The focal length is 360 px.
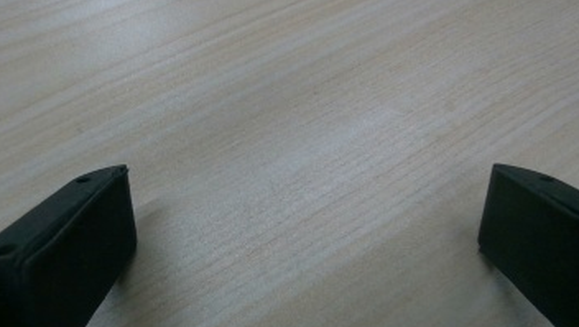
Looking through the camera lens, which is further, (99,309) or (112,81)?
(112,81)

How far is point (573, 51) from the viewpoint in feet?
0.520

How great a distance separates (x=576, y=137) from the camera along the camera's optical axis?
0.459 feet

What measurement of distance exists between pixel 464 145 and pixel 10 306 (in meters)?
0.140

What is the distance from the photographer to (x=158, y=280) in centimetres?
11.3

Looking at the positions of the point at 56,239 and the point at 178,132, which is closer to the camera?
the point at 56,239

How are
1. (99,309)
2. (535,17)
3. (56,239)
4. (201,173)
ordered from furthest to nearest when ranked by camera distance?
(535,17) > (201,173) > (99,309) > (56,239)

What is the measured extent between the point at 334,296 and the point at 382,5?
0.131m

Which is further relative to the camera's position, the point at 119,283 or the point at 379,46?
the point at 379,46

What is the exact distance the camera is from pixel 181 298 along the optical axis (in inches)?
4.37

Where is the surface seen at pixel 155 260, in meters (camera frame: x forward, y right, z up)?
(0.115, -0.043, -0.031)

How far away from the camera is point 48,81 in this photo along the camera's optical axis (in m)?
0.140

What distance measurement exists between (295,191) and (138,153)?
59 mm

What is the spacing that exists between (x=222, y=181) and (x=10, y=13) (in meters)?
0.131

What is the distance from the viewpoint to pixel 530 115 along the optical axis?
143 millimetres

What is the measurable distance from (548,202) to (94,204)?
91 millimetres

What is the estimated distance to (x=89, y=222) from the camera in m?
0.071

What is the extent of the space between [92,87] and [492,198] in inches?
5.67

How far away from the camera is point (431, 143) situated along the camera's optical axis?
13.6cm

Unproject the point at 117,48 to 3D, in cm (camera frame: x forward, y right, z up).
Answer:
(14.8, -7.4, 4.9)

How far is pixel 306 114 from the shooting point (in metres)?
0.139

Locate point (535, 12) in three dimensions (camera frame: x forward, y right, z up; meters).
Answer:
(0.168, 0.115, 0.071)

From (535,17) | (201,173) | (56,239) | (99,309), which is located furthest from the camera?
(535,17)
